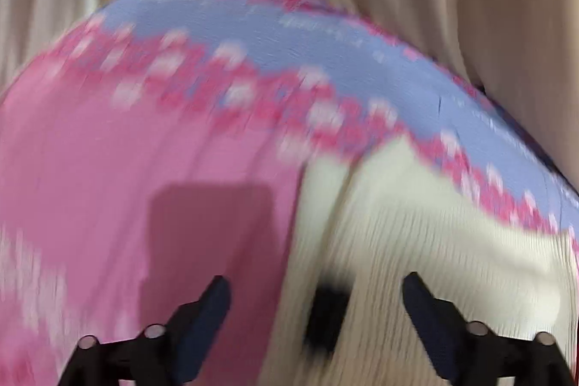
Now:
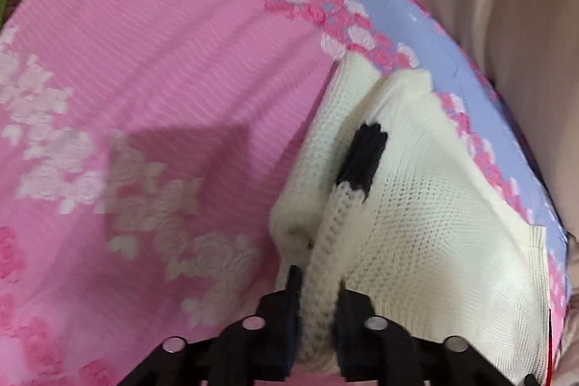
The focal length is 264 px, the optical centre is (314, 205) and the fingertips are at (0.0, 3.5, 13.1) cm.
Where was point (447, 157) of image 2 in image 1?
[448, 227]
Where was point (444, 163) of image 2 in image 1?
[443, 237]
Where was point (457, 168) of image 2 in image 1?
[461, 233]
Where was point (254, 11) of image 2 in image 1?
[201, 138]
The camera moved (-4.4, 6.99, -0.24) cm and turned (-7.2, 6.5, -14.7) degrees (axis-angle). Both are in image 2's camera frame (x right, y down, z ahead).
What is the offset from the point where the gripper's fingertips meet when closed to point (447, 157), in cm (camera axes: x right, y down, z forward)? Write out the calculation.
Same point in image 1: (448, 227)
Lens distortion: too large to triangulate
Estimated depth: about 23.2 cm
Right of the camera: about 13.1 cm
Down from the camera: about -4.6 cm
From the fingertips = (right, down, depth) - fingertips = (13.1, -4.6, 23.2) - (0.0, 3.5, 13.1) = (13.1, -8.1, 10.1) cm
Between the fingers? no
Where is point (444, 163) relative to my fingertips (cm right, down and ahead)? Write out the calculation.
Same point in image 1: (443, 237)
Lens distortion: too large to triangulate
Estimated depth: about 22.5 cm
Right of the camera: about 12.3 cm
Down from the camera: about -3.9 cm
From the fingertips = (right, down, depth) - fingertips = (12.3, -3.9, 22.5) - (0.0, 3.5, 13.1) = (12.3, -7.4, 9.4) cm
Between the fingers? no
